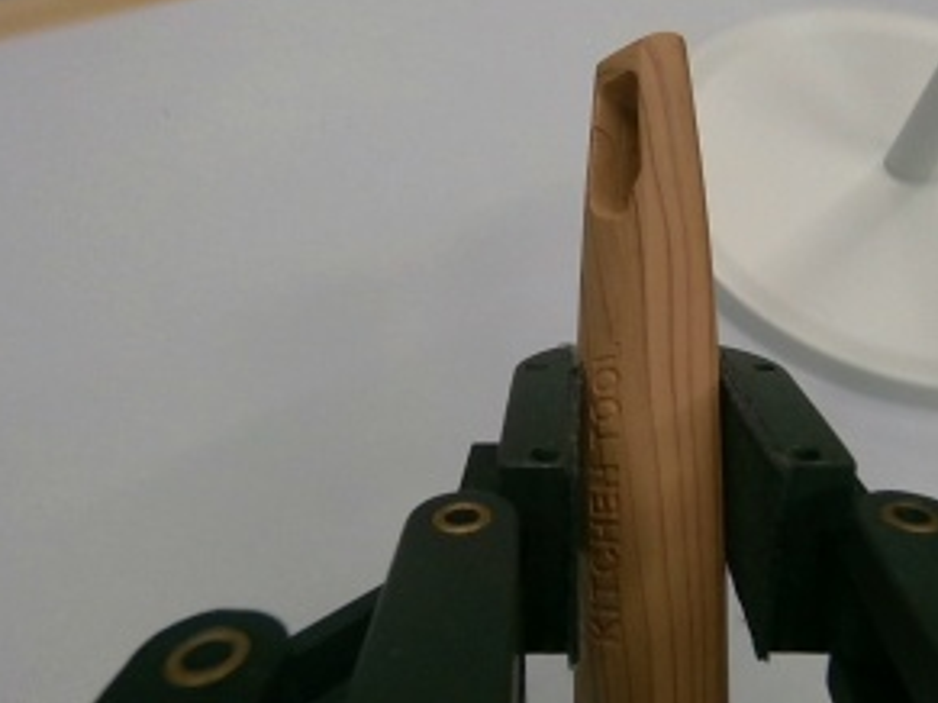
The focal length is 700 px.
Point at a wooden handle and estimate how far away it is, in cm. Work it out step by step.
Location: (646, 382)
Opposite edges: (585, 393), (717, 393)
Size in pixels = 717 − 585 = 132 px
Real size ≈ 1.7 cm
Depth = focal length × real size ÷ size in pixels = 700 × 1.7 ÷ 132 = 9.0 cm
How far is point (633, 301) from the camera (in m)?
0.091
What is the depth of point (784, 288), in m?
0.247
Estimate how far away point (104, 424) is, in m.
0.221
